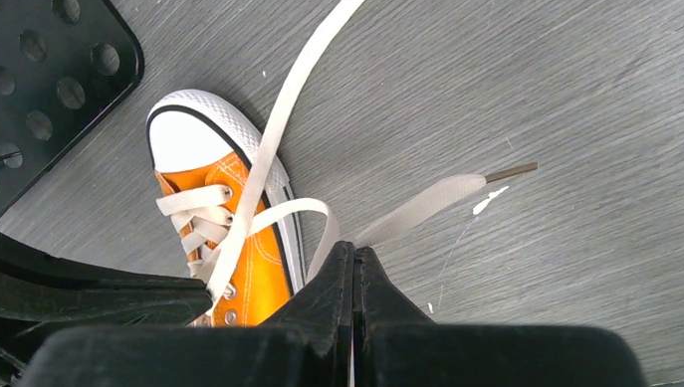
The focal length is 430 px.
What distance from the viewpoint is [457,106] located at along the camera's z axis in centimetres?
24.6

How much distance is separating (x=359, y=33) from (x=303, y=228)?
14.0 centimetres

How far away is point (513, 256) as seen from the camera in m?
0.262

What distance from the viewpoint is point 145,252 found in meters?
0.392

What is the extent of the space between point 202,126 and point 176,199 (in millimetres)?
50

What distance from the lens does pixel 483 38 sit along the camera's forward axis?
229 mm

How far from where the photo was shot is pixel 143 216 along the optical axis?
0.378 metres

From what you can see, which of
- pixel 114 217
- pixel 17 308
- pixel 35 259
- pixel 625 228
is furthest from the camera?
pixel 114 217

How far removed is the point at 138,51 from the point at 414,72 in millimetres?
203

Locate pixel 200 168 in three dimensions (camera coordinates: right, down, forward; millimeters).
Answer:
(-90, -16, 278)

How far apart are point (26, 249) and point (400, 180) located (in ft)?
0.659

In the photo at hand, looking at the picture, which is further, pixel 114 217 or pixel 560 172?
pixel 114 217

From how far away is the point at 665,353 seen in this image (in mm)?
245

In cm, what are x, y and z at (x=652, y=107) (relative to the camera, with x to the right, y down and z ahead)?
(15.7, -4.3, 20.9)

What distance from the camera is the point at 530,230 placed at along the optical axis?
9.95 inches

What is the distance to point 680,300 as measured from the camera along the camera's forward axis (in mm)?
232

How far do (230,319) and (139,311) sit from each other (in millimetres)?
79

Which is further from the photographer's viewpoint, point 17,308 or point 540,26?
point 540,26

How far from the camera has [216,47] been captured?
295 millimetres

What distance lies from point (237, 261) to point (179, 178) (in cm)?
6.6

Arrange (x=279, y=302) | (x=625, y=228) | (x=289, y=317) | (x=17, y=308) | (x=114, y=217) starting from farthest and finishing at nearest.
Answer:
(x=114, y=217)
(x=279, y=302)
(x=625, y=228)
(x=17, y=308)
(x=289, y=317)

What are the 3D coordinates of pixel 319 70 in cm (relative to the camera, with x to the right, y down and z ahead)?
(-1.4, -7.7, 27.2)

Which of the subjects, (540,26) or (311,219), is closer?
(540,26)
